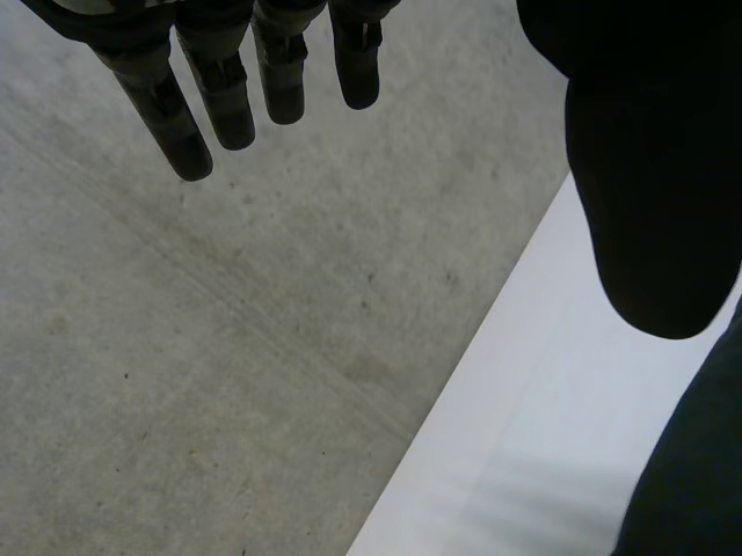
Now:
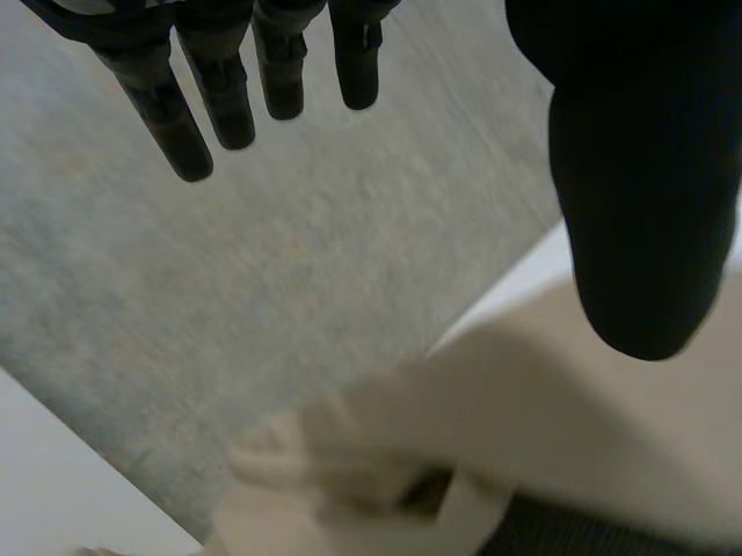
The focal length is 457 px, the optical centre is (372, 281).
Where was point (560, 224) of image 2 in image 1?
[419, 430]
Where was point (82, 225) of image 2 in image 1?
out of view
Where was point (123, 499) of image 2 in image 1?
out of view
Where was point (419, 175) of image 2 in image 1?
[256, 429]
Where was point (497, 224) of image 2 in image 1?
[353, 452]
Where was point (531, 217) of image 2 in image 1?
[388, 432]
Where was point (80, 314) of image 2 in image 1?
out of view
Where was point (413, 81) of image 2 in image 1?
[231, 336]
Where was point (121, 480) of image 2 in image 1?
out of view
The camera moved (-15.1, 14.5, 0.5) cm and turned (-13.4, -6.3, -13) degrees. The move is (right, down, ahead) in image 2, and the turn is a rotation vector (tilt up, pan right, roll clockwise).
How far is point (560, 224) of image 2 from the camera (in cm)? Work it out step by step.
In image 1: (419, 430)
Lens distortion: small
Corrected for the turn = (419, 430) rotated by (13.4, 6.3, 13) degrees = (445, 332)
Disparity in x = 445 − 560 = -115 px
Pixels from centre = 445 − 372 = 73 px
Depth = (focal length × move right − pixels from centre × move ahead) / disparity = (457 × (-15.1) − 73 × 0.5) / (-115) = (-6900.7 − 36.5) / (-115) = -6937.2 / (-115) = 60.3 cm
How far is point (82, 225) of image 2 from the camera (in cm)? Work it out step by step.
In image 1: out of view, so can't triangulate
Depth by eye ≈ 45.9 cm
